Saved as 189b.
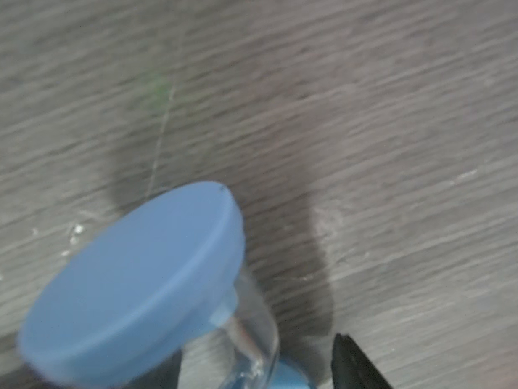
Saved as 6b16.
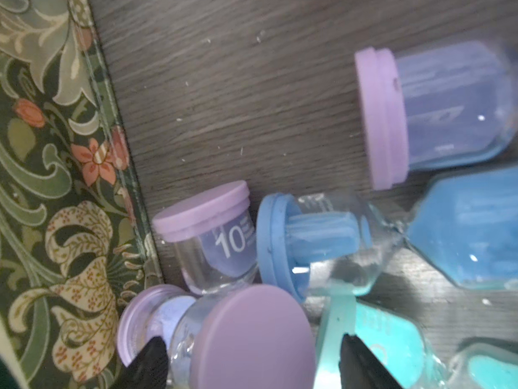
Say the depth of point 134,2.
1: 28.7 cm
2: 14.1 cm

2

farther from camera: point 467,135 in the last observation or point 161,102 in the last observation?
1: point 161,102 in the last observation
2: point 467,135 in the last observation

1

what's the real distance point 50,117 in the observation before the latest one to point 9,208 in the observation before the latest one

2.8 cm

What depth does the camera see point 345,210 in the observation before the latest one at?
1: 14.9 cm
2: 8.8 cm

2

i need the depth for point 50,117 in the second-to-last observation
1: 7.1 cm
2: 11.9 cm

1

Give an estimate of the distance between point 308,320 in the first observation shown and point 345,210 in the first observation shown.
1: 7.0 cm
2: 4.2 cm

2

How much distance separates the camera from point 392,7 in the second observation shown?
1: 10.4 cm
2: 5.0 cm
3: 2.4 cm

1

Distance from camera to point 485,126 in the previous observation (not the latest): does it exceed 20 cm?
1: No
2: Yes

1

